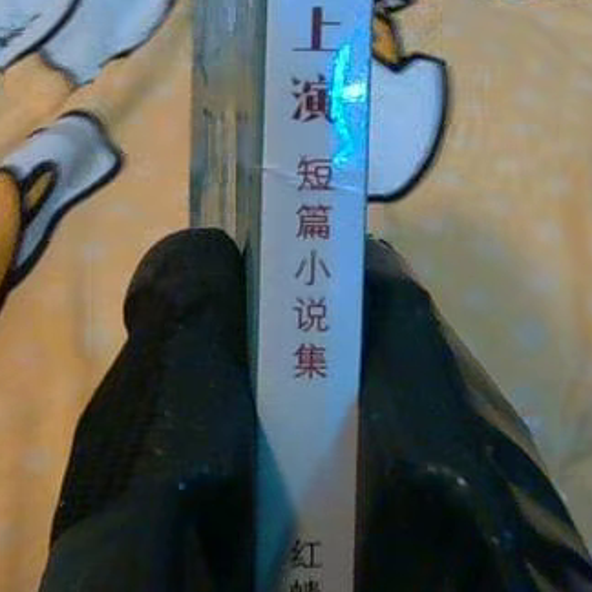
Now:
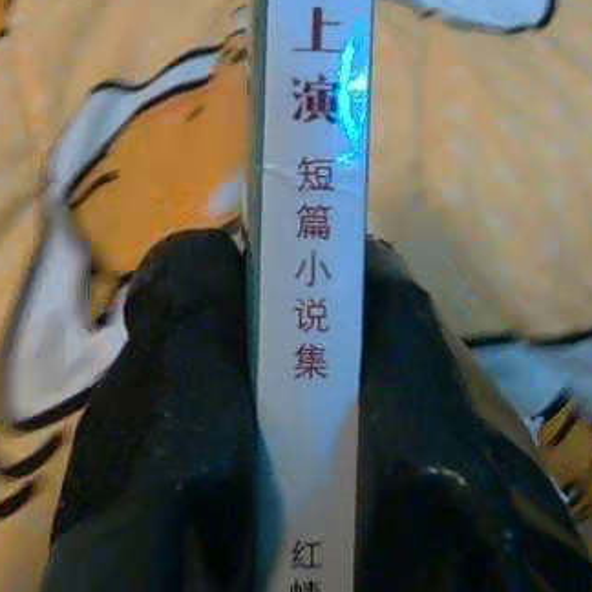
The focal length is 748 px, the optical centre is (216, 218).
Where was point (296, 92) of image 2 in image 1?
moved
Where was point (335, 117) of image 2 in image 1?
moved
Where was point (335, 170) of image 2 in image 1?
moved
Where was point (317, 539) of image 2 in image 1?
moved
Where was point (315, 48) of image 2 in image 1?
moved
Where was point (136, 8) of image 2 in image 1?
out of view
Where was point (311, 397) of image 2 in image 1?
moved
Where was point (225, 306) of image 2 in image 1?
on the gripper
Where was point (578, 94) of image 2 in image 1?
hidden
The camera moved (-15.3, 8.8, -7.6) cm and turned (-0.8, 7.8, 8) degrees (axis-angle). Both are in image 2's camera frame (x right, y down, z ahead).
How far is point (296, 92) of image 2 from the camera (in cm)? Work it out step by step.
In image 1: it moved, so can't triangulate
Depth by eye ~ 6.9 cm
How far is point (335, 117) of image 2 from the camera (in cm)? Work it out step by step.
In image 1: it moved, so can't triangulate
Depth by eye ~ 6.9 cm
